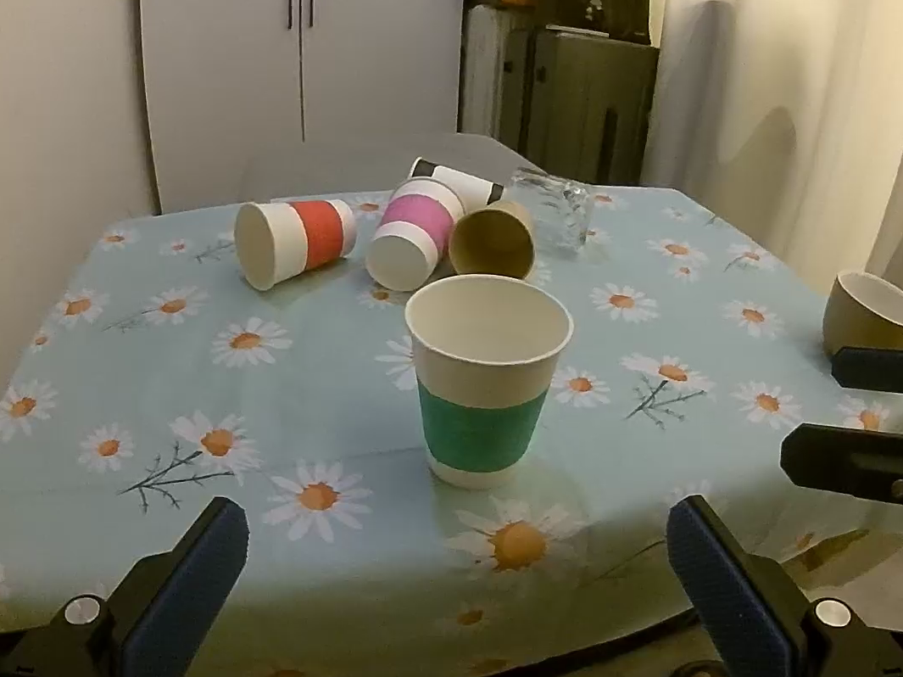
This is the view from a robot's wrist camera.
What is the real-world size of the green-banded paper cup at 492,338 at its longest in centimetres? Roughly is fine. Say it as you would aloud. Ten centimetres.
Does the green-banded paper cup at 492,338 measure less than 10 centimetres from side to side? Yes.
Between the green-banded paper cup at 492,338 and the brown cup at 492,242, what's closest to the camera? The green-banded paper cup.
